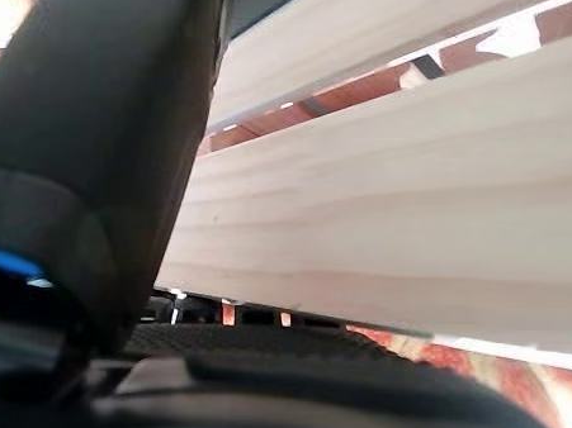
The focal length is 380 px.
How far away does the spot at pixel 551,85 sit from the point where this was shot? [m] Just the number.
0.069
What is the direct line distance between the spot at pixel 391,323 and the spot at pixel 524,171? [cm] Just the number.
3.4
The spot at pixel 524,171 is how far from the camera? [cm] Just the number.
6.9
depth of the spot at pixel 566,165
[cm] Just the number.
6.5
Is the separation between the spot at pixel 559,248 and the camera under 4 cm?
no
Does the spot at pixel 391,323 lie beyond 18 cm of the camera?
no
